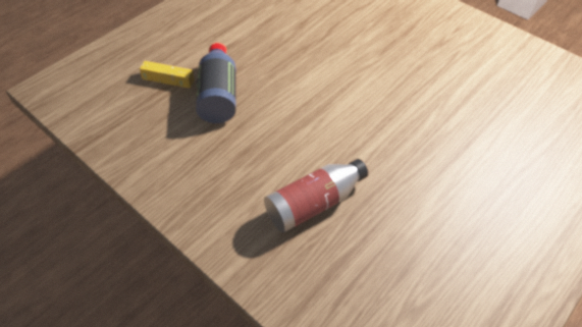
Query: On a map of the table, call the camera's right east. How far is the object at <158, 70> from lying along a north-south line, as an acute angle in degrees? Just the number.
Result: 78
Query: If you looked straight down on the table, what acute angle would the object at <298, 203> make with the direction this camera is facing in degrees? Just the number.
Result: 55
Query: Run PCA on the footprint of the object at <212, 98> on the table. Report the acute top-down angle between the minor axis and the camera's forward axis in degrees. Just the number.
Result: 86
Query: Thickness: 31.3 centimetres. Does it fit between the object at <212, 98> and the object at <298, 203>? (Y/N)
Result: N
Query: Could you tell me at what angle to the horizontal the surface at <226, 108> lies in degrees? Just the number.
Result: 90
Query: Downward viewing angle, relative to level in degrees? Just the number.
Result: 52
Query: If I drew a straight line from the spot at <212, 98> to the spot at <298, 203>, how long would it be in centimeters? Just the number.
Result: 21.9
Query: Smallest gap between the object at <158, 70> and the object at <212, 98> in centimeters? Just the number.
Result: 1.1
